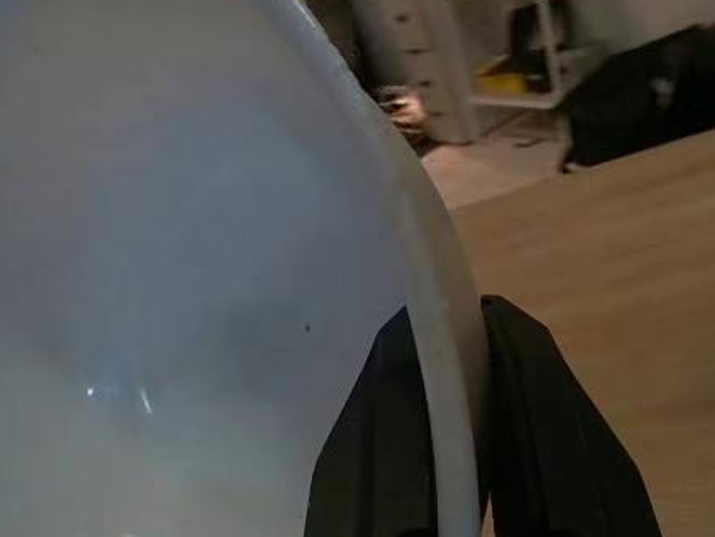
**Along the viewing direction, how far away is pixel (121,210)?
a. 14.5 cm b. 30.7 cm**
a. 14.5 cm

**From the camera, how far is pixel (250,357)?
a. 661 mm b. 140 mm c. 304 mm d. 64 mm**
b. 140 mm

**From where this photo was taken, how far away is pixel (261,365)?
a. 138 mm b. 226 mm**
a. 138 mm

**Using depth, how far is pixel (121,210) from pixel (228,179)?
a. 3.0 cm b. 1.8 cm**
a. 3.0 cm

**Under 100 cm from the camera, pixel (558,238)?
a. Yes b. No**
a. Yes

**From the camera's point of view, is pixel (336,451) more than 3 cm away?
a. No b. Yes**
b. Yes

